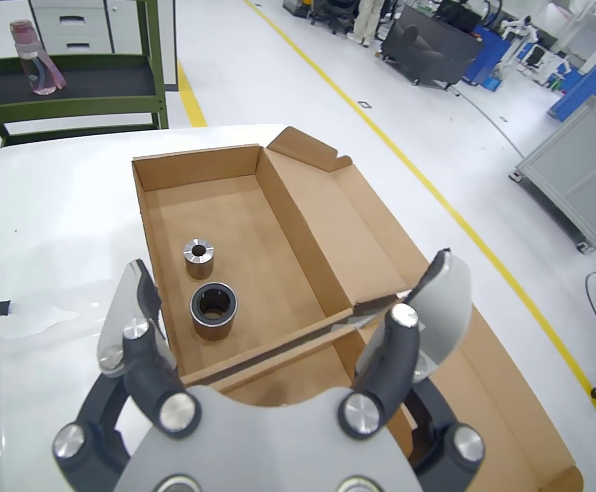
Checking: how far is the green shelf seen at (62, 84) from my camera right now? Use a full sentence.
Relative to the camera, the green shelf seen at (62, 84) sits at a depth of 0.7 meters.
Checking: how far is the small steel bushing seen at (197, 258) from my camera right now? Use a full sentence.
Relative to the camera, the small steel bushing seen at (197, 258) sits at a depth of 0.3 meters.
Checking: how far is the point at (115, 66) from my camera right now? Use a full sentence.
Relative to the camera, the point at (115, 66) sits at a depth of 0.8 meters.
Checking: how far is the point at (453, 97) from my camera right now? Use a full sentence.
Relative to the camera, the point at (453, 97) sits at a depth of 2.8 meters.
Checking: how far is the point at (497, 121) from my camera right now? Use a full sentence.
Relative to the camera, the point at (497, 121) sits at a depth of 2.7 meters.
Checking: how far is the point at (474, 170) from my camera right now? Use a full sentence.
Relative to the camera, the point at (474, 170) sits at a depth of 2.0 meters.
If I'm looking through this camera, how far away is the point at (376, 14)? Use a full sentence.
As far as I can tell, the point at (376, 14) is 2.9 meters from the camera.
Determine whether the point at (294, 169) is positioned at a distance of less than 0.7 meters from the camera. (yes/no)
yes
